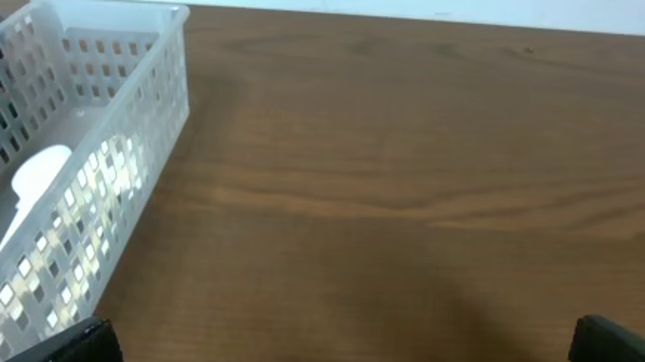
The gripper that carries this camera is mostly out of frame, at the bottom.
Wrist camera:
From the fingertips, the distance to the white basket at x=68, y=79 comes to 39 cm.
